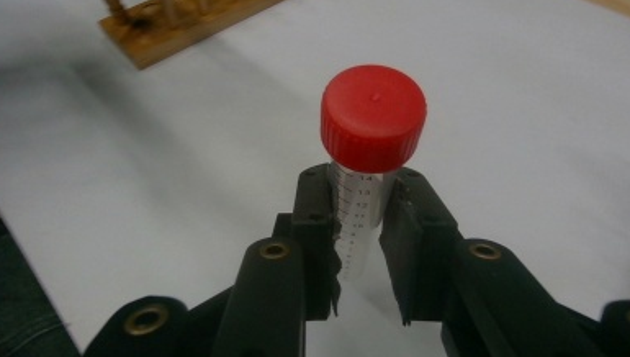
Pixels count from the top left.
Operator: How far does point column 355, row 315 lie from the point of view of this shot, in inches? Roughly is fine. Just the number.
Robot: 7
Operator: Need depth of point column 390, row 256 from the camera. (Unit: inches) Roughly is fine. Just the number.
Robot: 4
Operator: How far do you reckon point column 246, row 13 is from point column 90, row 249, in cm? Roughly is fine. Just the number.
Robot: 24
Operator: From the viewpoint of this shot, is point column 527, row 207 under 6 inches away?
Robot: Nope.
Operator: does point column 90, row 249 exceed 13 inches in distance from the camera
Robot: Nope.
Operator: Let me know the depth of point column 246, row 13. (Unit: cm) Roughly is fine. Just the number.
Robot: 34
